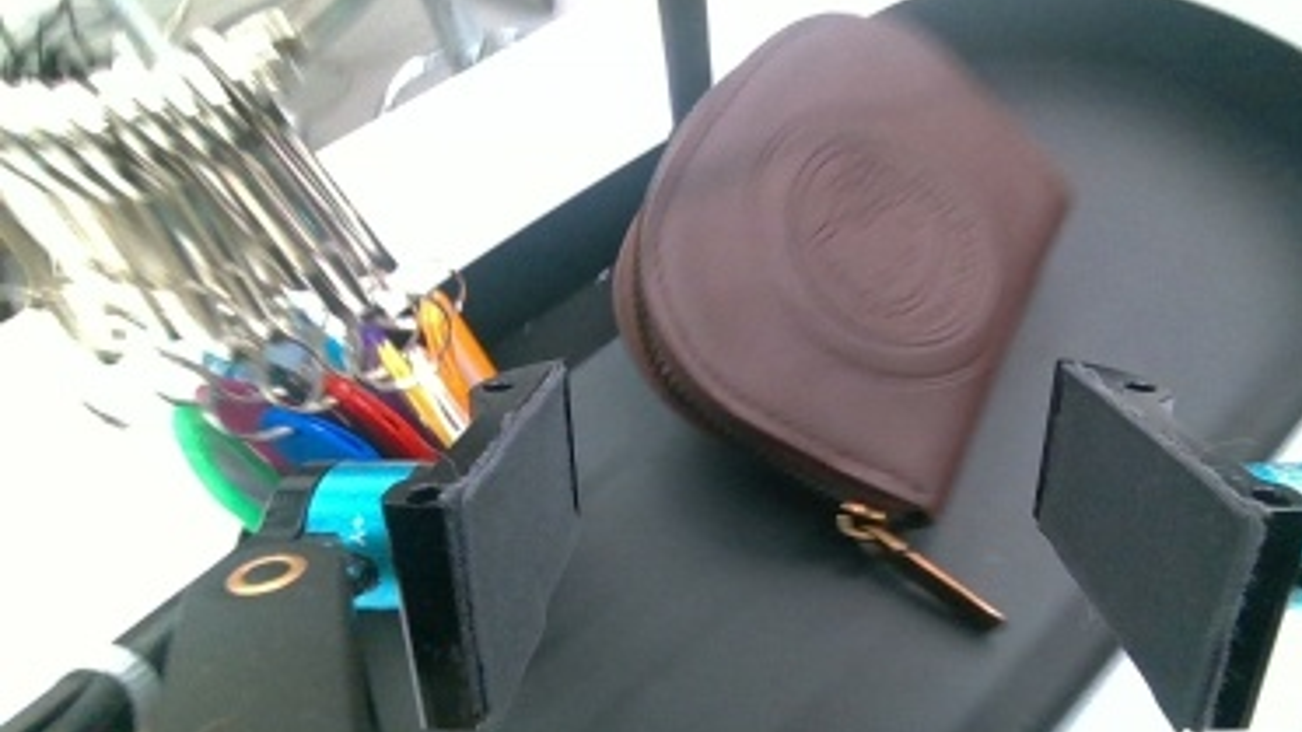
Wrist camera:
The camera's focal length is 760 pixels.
(1) Could a parallel gripper set to 20 centimeters close around the brown pouch near (848, 250)? Yes or no?
Solution: yes
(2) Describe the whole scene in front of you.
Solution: A brown zippered pouch with a round embossed design sits on a dark tray, between the two padded jaws of my gripper. To the left are a row of shiny metal objects and several brightly coloured items in green, blue, red and orange. The background is very bright and partly blurred.
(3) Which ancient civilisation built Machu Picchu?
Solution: The Inca built Machu Picchu.
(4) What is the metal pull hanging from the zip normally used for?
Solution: It is used to open and close the zip.
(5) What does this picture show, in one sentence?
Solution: It shows a gripper's two dark jaws open around a brown zippered pouch on a dark tray, with shiny metal and colourful items off to the left.
